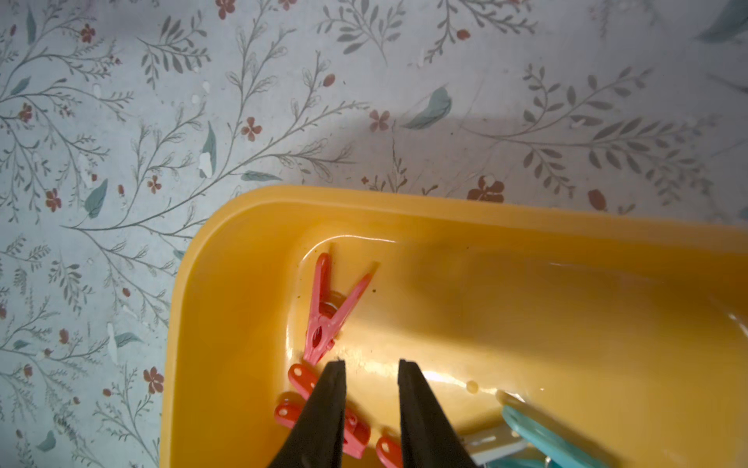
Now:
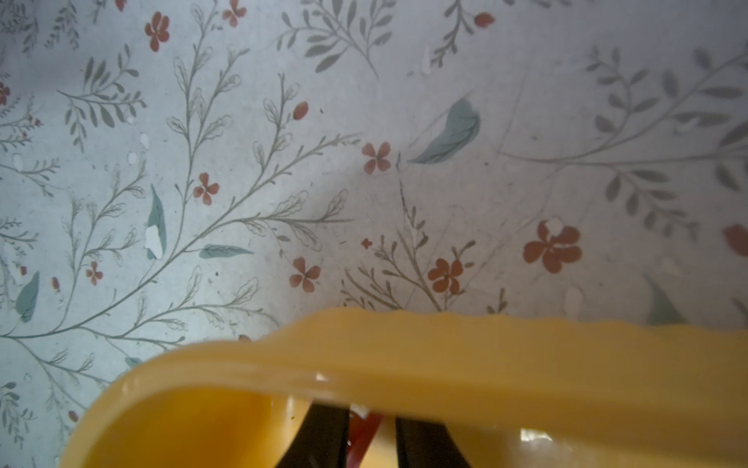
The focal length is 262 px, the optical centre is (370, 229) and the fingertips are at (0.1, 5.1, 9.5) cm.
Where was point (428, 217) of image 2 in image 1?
[409, 166]
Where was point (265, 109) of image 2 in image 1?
[303, 75]
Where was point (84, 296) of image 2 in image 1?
[144, 201]
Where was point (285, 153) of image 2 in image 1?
[314, 110]
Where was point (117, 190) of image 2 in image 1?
[180, 122]
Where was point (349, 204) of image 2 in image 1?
[356, 151]
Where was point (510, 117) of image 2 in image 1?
[471, 104]
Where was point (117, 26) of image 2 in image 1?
out of view
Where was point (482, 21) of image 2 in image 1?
[462, 35]
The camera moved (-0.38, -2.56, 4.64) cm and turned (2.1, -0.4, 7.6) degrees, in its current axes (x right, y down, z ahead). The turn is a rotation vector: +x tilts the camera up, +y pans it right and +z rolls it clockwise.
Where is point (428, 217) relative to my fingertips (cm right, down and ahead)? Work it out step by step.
Same point in image 1: (409, 166)
Lens distortion: small, but non-square pixels can throw off triangulation
Estimated depth ≈ 9.9 cm
Right of the camera = (x - centre x) · depth / focal length = (428 - 370) · 9.9 / 262 = 2.2 cm
Down from the camera = (y - centre y) · depth / focal length = (217 - 229) · 9.9 / 262 = -0.5 cm
From the fingertips = (right, down, depth) - fingertips = (2.2, -0.5, 9.9) - (0.1, 5.1, 9.5) = (2.1, -5.6, 0.4) cm
Is that point where the fingertips would close? no
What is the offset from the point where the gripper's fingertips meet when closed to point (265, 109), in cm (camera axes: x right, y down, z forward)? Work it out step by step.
Same point in image 1: (303, 75)
Lens distortion: small
With the camera's turn undone = (303, 75) rotated by (-2.1, 0.4, -7.6) degrees = (288, 98)
Disparity in x = 288 - 265 = 23 px
Pixels from centre = 288 - 370 = -82 px
Depth = (focal length · move right - pixels from centre · move ahead) / disparity = (262 · (-0.38) - (-82) · 4.64) / 23 = (-99.56 - (-380.48)) / 23 = 280.92 / 23 = 12.2 cm
Right of the camera ≈ -4.9 cm
Down from the camera ≈ -5.2 cm
From the fingertips = (right, down, depth) - fingertips = (-4.9, -5.2, 12.2) - (0.1, 5.1, 9.5) = (-5.0, -10.3, 2.7) cm
Is that point where the fingertips would close? no
